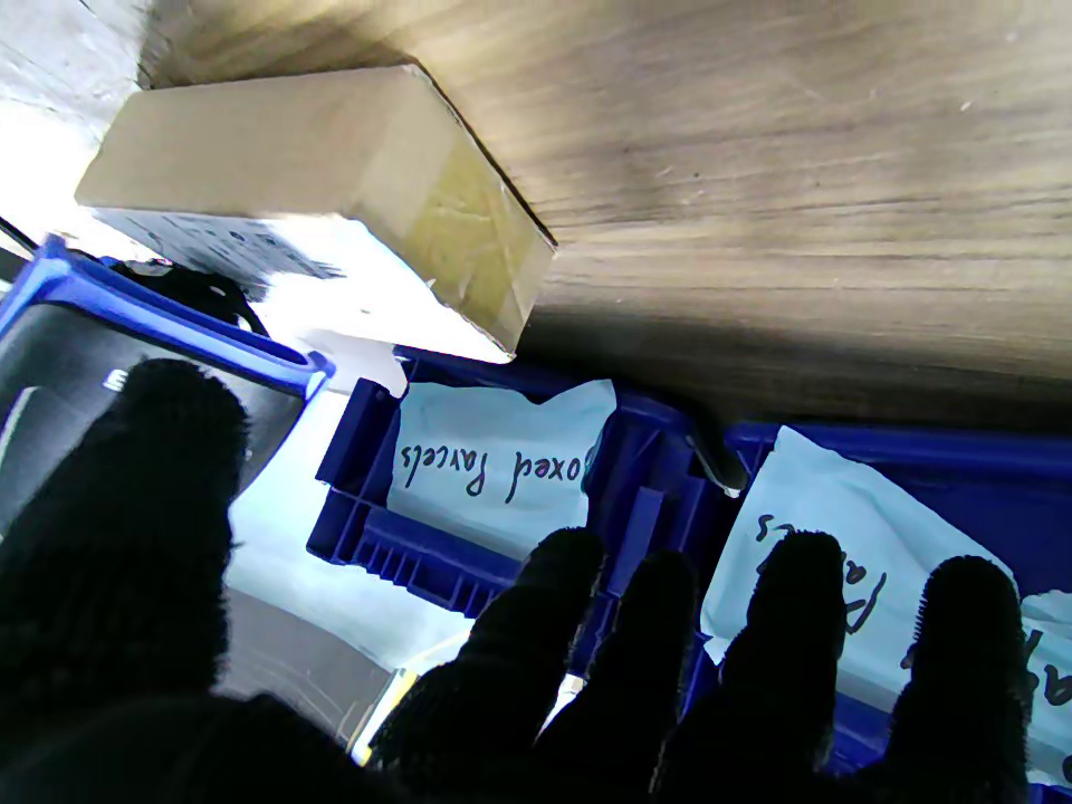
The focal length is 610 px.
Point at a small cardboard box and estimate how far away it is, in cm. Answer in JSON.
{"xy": [314, 185], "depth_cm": 14.4}
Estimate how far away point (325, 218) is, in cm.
14.0
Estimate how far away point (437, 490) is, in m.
0.35
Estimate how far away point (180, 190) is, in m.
0.17
